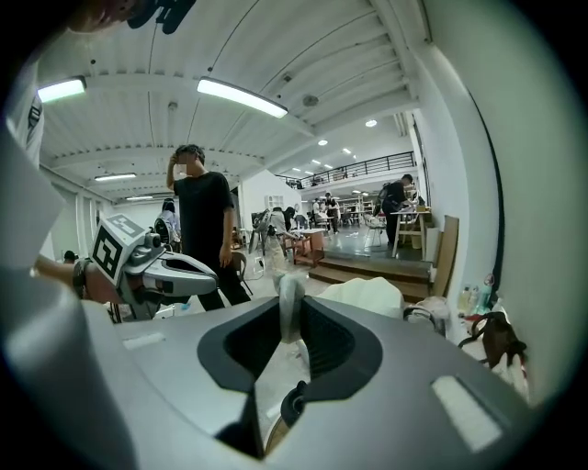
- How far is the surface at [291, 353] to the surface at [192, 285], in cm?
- The distance is about 124.5cm.
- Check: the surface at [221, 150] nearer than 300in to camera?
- yep
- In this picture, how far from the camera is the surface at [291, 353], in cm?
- Depth: 93.4cm.
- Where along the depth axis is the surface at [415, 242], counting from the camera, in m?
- Close to 2.272m.
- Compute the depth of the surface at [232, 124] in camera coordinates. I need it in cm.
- About 212.7cm.
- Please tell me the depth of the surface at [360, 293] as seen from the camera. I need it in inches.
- It's roughly 45.6in from the lens.
